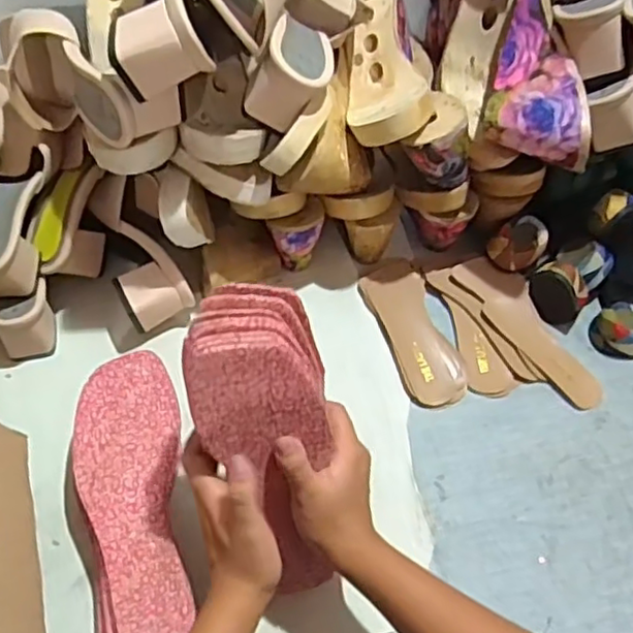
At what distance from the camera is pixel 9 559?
0.454 metres

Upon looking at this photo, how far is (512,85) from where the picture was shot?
2.010 feet

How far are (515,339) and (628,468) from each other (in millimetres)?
164

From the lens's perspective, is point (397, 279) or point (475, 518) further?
point (397, 279)

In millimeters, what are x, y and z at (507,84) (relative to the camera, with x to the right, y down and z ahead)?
(173, -210, 615)

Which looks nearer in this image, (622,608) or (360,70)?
(622,608)

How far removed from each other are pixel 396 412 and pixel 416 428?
2.5 cm

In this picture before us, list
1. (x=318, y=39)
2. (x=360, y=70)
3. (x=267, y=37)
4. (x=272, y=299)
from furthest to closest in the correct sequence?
(x=360, y=70) > (x=318, y=39) > (x=267, y=37) > (x=272, y=299)

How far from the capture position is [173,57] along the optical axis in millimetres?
471

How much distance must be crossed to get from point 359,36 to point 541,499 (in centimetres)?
47.8

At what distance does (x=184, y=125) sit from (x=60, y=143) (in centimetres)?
15.9

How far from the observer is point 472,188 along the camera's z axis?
2.322 feet

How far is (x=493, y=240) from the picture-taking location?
727mm

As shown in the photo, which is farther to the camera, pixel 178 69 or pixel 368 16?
pixel 368 16

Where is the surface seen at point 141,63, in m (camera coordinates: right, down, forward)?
(-0.123, -0.178, 0.472)

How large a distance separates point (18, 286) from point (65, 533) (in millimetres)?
227

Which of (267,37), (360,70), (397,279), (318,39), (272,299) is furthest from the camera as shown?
(397,279)

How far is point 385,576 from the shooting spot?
1.440 feet

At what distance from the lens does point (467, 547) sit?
595 millimetres

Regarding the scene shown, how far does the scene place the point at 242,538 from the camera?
0.421 meters

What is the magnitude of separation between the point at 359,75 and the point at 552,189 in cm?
23.6

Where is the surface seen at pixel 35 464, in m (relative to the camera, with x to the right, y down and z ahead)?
(-0.257, 0.135, 0.601)

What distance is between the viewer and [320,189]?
0.609m
